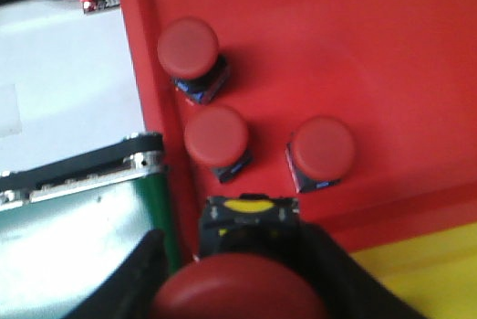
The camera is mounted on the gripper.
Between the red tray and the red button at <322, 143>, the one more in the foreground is the red button.
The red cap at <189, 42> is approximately 3.7 cm in width.
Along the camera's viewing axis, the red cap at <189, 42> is 27.7 cm out.
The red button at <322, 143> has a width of 3.6 cm.
